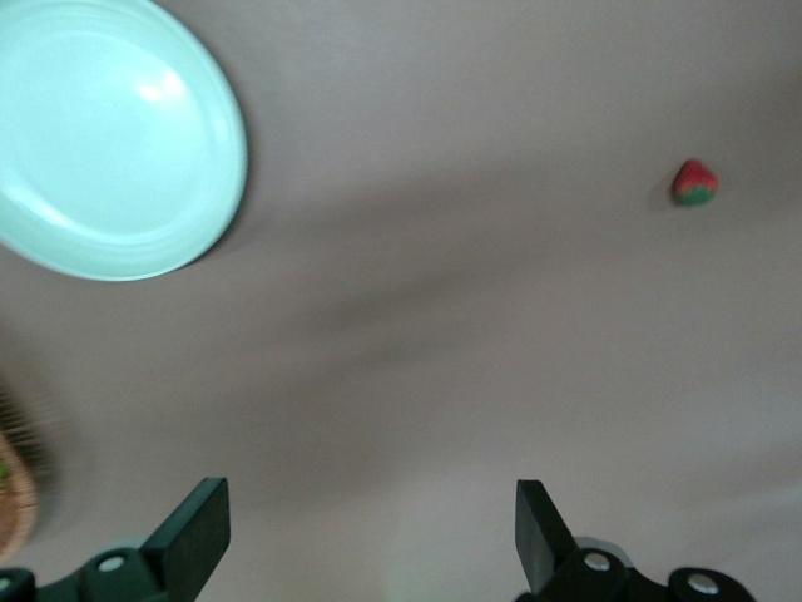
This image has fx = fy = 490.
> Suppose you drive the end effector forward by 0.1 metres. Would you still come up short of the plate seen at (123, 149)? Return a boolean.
True
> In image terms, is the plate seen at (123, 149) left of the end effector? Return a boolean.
True
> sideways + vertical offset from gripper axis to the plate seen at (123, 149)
Left by 0.193 metres / up by 0.158 metres
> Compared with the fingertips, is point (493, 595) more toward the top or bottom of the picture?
Bottom
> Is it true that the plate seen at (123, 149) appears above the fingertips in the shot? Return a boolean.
True
